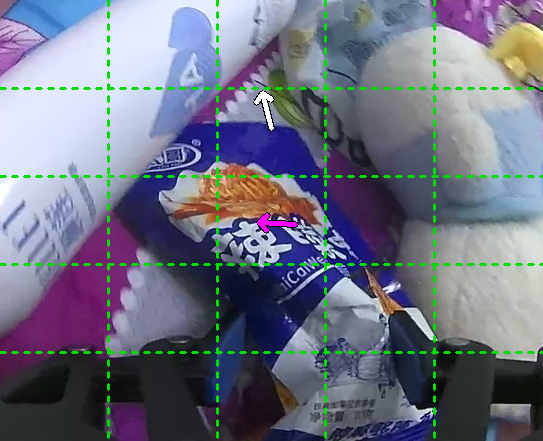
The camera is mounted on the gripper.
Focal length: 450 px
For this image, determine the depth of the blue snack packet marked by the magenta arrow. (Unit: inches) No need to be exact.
7 inches.

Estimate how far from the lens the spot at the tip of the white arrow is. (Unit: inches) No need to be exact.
9 inches.

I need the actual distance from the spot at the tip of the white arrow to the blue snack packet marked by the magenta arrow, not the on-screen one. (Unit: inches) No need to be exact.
4 inches.

